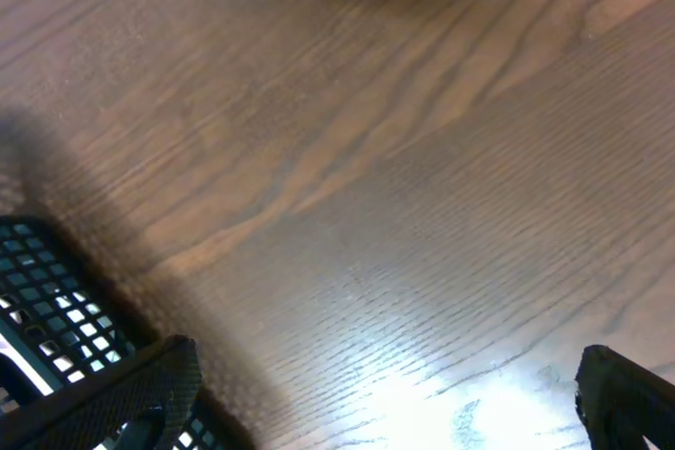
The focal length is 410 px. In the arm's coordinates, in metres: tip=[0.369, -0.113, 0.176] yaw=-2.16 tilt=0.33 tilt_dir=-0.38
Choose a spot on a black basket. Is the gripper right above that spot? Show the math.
Black basket: pixel (51, 326)
Going straight down, the gripper lands at: (406, 247)
Error right in the picture ≈ -0.217 m
Error up in the picture ≈ -0.046 m
Picture right, in the arm's axes = (cos(yaw), sin(yaw)) = (cos(-2.16), sin(-2.16)) = (-0.556, -0.831)
Picture up, in the arm's axes = (-sin(yaw), cos(yaw)) = (0.831, -0.556)
Move = error right × picture right + error up × picture up = -0.217 × (-0.556, -0.831) + (-0.046) × (0.831, -0.556) = (0.082, 0.206) m
Goal = tip + move = (0.369, -0.113) + (0.082, 0.206) = (0.451, 0.093) m
Distance to move = √(0.082² + 0.206²) = 0.222 m
Lined up (within 0.02 m)? 0.222 ≥ 0.02, so no
